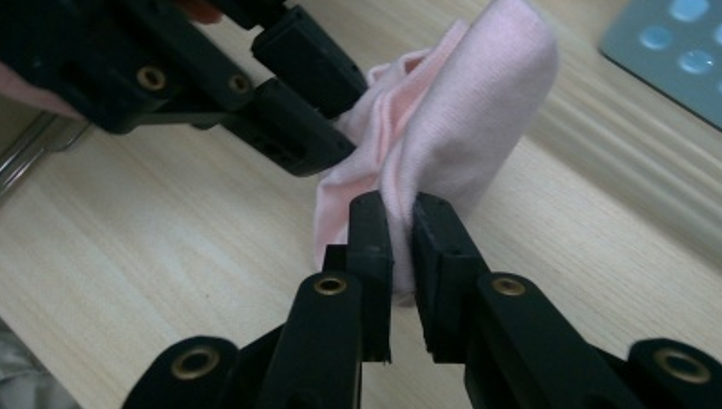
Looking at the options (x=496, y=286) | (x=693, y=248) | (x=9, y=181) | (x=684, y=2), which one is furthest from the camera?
(x=9, y=181)

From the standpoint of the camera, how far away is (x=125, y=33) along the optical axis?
0.086 m

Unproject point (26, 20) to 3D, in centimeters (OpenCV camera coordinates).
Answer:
(-6.8, -3.7, 7.9)

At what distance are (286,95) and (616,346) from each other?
0.453 feet

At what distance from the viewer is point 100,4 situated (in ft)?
0.265

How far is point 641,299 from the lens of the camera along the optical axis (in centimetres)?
13.8

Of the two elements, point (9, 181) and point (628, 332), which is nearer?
point (628, 332)

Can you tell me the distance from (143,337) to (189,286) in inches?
0.96

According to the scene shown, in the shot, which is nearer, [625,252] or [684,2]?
[684,2]

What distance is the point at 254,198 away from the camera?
156 mm

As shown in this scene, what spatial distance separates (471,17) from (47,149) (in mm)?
188

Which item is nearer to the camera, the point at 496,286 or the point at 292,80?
the point at 496,286

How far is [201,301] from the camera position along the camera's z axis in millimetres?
149

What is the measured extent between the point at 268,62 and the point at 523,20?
84 mm

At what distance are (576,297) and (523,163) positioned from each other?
0.052 meters

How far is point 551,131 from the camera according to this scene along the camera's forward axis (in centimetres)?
15.2

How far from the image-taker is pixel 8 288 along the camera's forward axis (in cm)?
15.5

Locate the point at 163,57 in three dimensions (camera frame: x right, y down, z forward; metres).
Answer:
(-0.046, -0.034, 0.091)

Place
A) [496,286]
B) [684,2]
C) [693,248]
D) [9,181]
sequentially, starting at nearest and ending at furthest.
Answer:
[496,286] → [684,2] → [693,248] → [9,181]

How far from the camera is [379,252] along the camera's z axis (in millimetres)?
71

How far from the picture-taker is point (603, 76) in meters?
0.155

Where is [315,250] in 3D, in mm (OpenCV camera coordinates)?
(-17, 17, 145)

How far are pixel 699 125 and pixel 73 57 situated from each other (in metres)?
0.201
